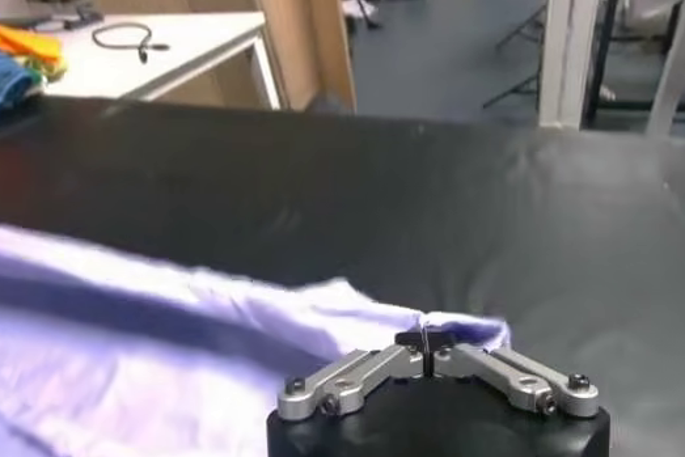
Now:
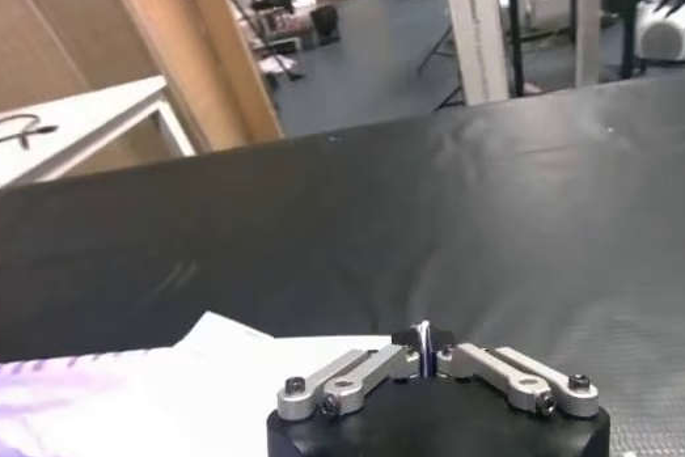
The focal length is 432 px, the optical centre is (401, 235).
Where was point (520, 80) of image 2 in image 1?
[599, 82]
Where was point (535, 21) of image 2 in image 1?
[629, 19]
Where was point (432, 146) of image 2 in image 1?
[508, 159]
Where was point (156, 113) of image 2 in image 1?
[251, 48]
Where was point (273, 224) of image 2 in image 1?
[363, 196]
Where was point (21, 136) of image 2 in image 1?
[139, 49]
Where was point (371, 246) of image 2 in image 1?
[443, 237]
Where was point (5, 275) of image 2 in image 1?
[141, 183]
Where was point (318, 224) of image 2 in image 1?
[401, 206]
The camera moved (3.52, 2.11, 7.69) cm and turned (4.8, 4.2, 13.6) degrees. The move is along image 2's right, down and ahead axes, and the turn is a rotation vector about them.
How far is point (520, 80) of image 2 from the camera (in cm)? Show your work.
Same point in image 1: (599, 82)
Lens distortion: small
With the camera's turn undone = (599, 82) rotated by (-4.8, -4.2, -13.6) degrees = (522, 89)
Parallax in y = 89 - 80 = 9 px, too small to triangulate
Estimated depth: about 209.7 cm
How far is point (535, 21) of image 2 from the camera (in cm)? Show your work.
Same point in image 1: (629, 19)
Lens distortion: small
With the camera's turn undone = (629, 19) rotated by (-4.8, -4.2, -13.6) degrees = (534, 28)
Parallax in y = 28 - 21 = 7 px, too small to triangulate
Estimated depth: about 316.2 cm
